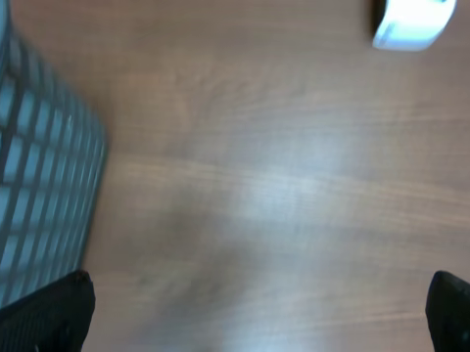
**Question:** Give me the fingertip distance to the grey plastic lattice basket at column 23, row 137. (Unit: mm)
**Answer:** about 226 millimeters

